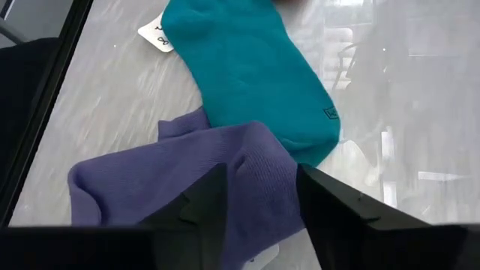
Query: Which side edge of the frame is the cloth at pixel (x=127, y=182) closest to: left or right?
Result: left
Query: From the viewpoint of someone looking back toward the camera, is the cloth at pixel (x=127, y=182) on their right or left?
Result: right
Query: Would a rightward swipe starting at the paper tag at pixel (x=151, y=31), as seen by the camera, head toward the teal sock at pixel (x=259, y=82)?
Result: yes
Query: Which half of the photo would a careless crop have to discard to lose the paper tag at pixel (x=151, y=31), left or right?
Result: left
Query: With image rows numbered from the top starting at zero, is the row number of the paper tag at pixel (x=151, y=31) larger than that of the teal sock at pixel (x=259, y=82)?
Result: no
